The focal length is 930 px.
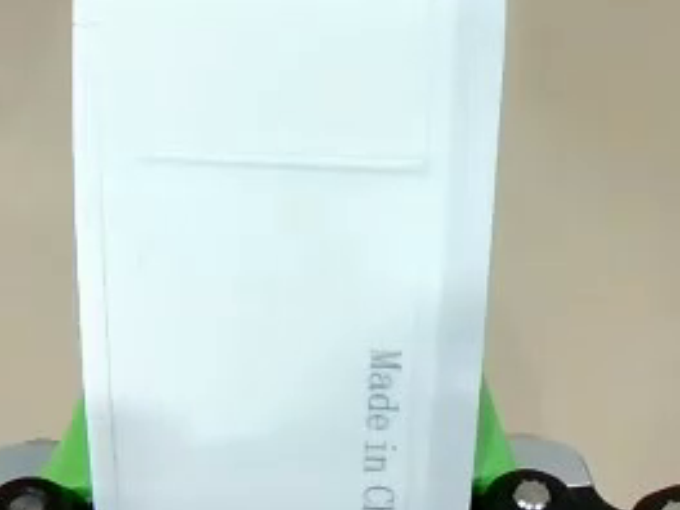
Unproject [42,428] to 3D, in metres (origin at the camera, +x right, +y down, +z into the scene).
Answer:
(-0.131, 0.079, 0.396)

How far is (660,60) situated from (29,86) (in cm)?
23.6

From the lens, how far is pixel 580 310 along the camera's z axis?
344mm

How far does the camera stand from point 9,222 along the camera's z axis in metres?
0.36

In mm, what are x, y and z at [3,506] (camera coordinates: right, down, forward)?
(-39, 30, 102)

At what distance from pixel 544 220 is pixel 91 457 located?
255 mm

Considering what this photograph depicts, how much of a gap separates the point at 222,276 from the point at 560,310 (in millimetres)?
266

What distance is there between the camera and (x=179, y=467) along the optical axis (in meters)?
0.10

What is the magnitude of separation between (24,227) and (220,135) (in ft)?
0.97

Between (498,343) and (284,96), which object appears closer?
(284,96)

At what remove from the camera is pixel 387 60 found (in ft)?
0.30

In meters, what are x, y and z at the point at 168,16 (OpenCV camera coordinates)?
(-0.017, -0.024, 0.091)

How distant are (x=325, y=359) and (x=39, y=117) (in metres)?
0.28

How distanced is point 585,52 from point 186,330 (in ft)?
0.82

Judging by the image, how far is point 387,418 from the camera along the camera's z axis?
0.328 feet

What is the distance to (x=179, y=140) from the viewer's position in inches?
3.71

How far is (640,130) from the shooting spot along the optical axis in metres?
0.32

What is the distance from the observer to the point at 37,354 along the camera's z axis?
38.4 cm

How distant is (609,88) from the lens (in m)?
0.32
